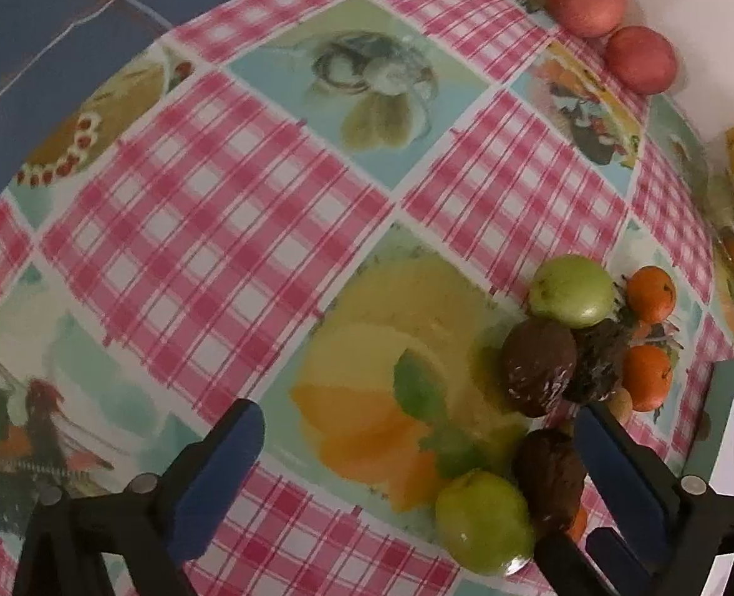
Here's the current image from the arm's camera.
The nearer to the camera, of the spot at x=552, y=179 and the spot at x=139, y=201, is the spot at x=139, y=201.
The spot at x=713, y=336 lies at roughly 223 mm from the camera.
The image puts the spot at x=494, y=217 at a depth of 188 mm.
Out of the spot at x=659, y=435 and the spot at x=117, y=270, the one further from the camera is the spot at x=659, y=435.
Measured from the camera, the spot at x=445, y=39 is 208 mm away.
